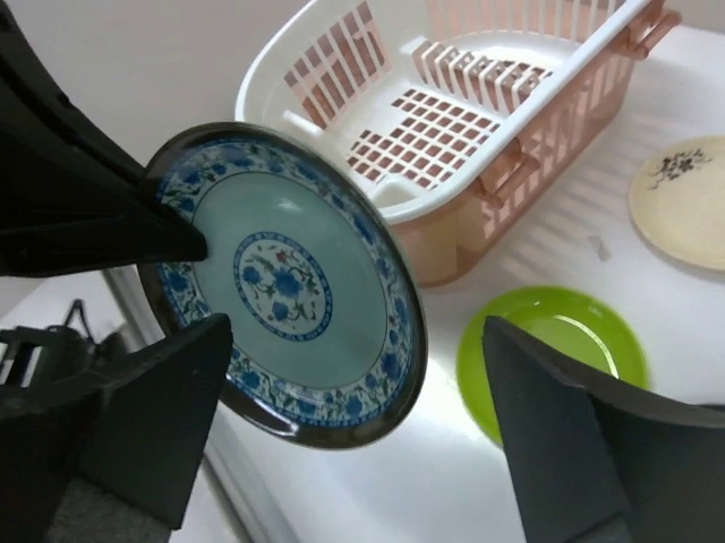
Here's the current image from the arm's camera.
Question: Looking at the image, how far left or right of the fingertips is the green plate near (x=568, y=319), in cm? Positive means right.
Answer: 17.8

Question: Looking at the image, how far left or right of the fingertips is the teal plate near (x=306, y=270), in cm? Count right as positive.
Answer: -2.2

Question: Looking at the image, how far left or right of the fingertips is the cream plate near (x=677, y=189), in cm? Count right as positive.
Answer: 30.0

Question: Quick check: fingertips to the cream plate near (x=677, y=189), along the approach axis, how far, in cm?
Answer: 25.3

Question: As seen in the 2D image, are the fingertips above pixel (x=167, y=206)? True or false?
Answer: false

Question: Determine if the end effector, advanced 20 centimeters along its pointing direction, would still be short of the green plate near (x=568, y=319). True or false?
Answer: false

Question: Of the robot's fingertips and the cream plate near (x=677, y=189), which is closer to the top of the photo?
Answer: the cream plate near (x=677, y=189)

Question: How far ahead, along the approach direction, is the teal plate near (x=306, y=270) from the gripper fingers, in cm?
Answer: 3.7

